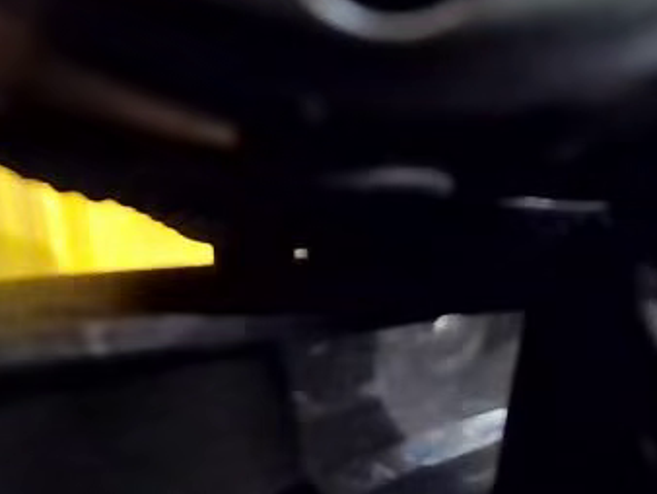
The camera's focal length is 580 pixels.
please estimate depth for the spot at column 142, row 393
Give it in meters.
0.064 meters
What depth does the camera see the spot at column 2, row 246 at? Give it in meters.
0.184 meters
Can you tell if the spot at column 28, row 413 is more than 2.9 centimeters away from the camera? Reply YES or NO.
YES
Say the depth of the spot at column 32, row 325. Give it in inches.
2.5 inches
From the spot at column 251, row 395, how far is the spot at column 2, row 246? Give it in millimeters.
146 millimeters
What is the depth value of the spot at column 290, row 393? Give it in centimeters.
7.0 centimeters
